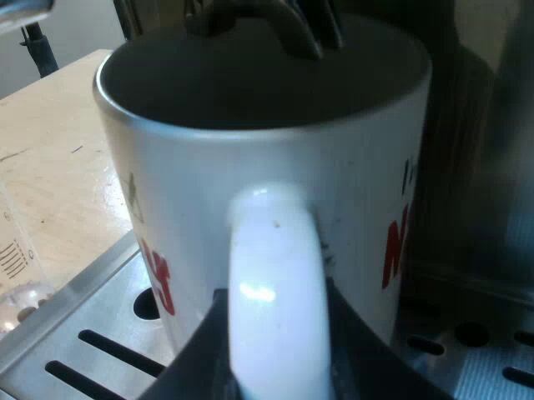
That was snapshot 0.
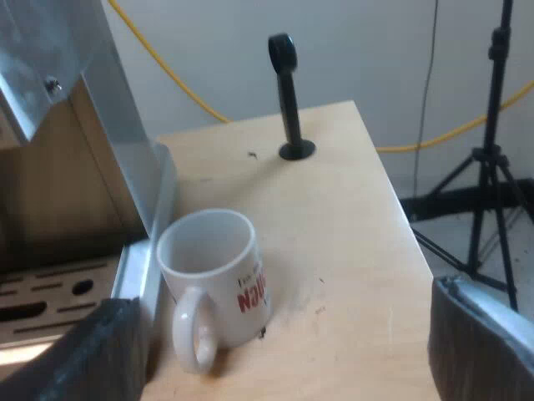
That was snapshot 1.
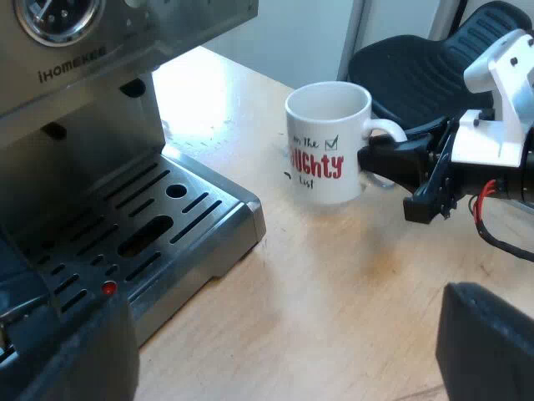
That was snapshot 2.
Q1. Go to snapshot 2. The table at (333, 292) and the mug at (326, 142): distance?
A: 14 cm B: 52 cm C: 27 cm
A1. A

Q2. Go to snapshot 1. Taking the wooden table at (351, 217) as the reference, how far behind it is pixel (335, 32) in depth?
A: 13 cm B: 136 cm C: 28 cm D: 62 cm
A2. D

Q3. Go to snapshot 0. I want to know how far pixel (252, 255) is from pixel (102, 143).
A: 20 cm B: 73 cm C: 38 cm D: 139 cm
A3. C

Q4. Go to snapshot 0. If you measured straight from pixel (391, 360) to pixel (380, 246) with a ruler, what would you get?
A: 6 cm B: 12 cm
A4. A

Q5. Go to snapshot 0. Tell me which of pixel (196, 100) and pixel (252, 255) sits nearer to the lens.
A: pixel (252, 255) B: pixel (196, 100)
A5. A

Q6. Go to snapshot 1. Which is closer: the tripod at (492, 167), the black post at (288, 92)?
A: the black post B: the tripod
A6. A

